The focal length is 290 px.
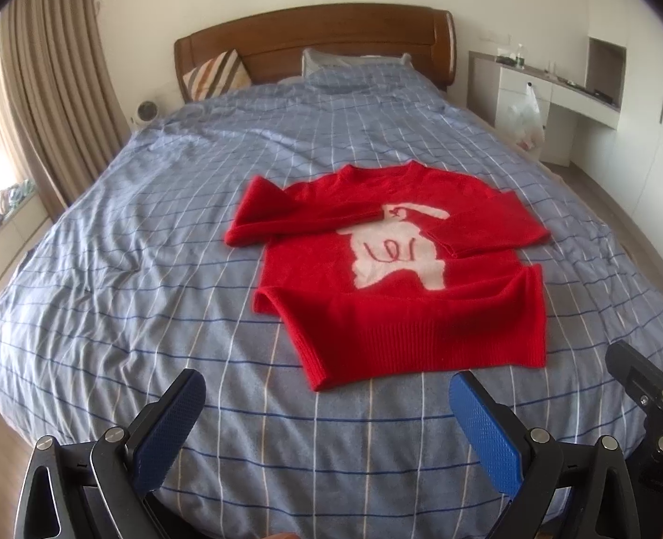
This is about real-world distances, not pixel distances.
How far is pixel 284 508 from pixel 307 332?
0.18 meters

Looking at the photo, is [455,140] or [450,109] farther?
[450,109]

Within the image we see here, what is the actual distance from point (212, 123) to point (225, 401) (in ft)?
3.73

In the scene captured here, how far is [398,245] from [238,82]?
67.30 inches

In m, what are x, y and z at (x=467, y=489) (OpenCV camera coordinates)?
(0.132, 0.206, 0.194)

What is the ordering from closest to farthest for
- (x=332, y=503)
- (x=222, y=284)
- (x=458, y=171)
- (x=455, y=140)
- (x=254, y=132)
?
(x=332, y=503) → (x=222, y=284) → (x=458, y=171) → (x=455, y=140) → (x=254, y=132)

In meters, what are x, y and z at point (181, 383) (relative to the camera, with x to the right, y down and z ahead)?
(-0.054, 0.040, 0.088)

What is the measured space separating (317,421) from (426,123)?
2.947ft

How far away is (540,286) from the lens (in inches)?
10.57

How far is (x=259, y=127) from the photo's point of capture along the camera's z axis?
88.6 centimetres

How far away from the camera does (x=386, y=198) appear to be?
1.557 feet

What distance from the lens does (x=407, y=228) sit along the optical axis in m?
0.41

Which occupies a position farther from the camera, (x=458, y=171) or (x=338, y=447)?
(x=458, y=171)

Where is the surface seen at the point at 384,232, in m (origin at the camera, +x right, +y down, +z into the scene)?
(0.075, -0.053, 0.404)

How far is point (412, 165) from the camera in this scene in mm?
523

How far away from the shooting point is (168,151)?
33.83 inches

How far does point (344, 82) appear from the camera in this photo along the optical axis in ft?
4.10

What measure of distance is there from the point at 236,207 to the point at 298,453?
16.26 inches

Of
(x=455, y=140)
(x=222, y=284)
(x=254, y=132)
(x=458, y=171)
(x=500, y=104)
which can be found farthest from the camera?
(x=500, y=104)

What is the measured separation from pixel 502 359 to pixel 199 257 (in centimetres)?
41.8

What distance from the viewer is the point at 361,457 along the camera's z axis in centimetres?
21.7

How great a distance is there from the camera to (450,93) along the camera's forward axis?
1.67 meters

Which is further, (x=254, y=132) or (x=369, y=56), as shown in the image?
(x=369, y=56)
